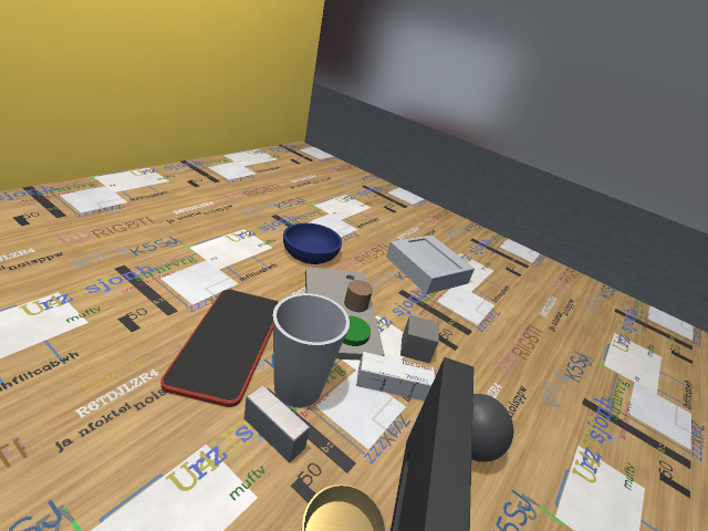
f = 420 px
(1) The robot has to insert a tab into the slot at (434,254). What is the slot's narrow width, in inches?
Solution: About 1.4 inches
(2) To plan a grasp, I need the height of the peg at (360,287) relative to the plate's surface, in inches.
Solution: About 1.0 inches
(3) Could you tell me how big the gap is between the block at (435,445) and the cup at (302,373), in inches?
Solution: About 3.1 inches
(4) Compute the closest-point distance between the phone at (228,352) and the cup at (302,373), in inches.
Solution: About 0.9 inches
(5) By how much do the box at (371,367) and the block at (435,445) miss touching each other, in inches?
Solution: About 2.0 inches
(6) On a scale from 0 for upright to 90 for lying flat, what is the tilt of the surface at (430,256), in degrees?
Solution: About 85 deg
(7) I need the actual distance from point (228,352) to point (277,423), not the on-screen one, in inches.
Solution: About 4.3 inches
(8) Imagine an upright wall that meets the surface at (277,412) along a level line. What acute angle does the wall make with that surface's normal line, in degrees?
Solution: About 0 deg
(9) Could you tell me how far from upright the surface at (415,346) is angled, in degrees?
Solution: About 0 deg
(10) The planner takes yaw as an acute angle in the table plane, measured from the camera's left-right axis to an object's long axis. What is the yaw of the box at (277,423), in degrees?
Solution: About 39 deg
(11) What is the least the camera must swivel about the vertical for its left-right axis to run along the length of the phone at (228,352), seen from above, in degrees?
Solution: About 83 deg
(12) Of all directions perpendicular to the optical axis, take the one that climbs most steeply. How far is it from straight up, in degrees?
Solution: About 32 deg
